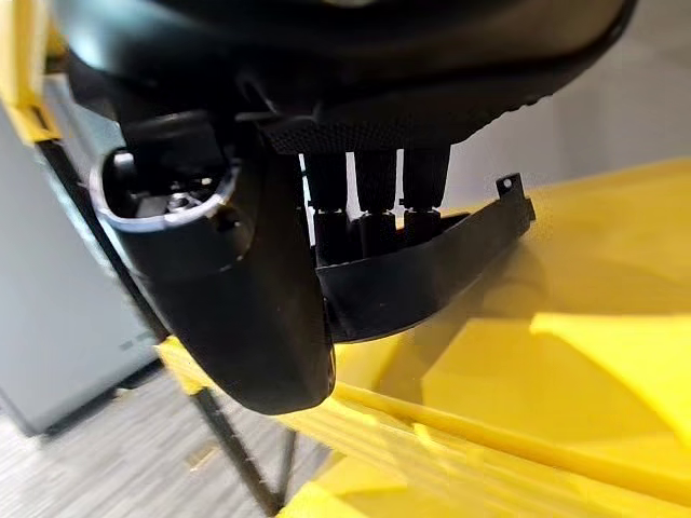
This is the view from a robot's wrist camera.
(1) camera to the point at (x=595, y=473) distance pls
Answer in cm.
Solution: 10.0 centimeters
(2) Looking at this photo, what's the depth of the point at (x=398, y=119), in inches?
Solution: 2.5 inches
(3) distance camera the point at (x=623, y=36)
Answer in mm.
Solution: 297 millimeters
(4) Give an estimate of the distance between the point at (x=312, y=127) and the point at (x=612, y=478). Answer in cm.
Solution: 13.3 centimeters
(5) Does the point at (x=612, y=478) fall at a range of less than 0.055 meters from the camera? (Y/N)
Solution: N
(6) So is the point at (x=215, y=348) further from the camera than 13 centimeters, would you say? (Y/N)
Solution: N
